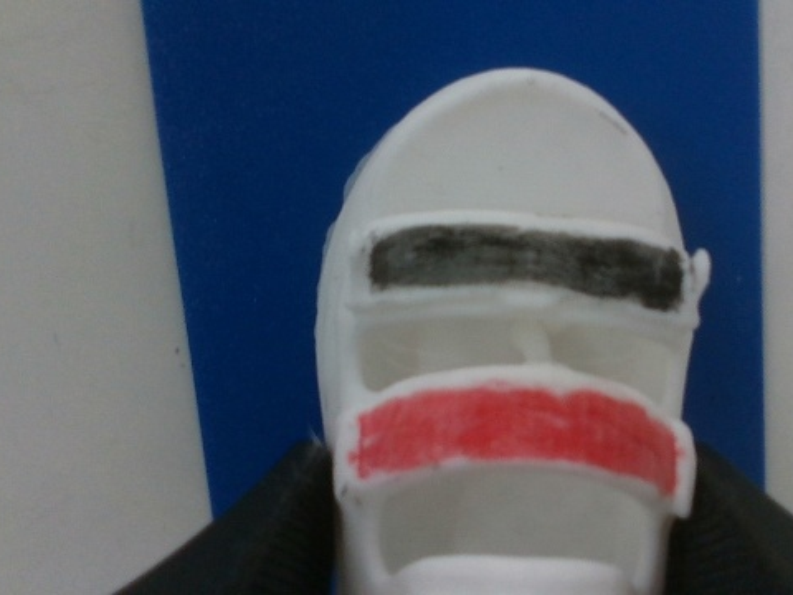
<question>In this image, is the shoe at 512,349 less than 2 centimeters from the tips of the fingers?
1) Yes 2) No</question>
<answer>2)</answer>
